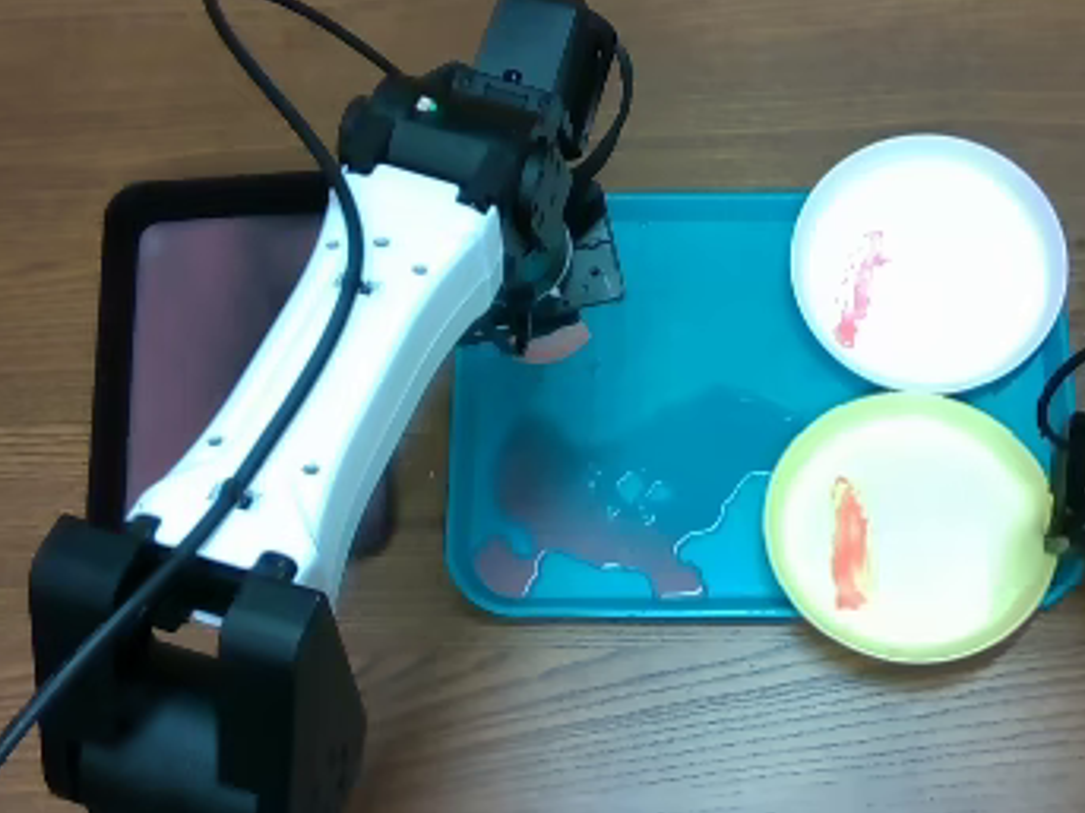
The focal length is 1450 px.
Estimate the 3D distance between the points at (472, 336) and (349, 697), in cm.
28.5
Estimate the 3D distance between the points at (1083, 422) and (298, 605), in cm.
50.8
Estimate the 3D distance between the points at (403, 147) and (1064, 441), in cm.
42.6
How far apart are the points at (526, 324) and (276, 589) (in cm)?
31.9
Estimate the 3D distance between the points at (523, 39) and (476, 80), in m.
0.028
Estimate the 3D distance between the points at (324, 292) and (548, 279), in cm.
19.2
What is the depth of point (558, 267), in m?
0.699
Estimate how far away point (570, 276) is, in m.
0.740
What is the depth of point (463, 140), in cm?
56.2
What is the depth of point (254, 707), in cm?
45.1
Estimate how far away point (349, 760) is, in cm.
51.8
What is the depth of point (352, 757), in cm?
52.1
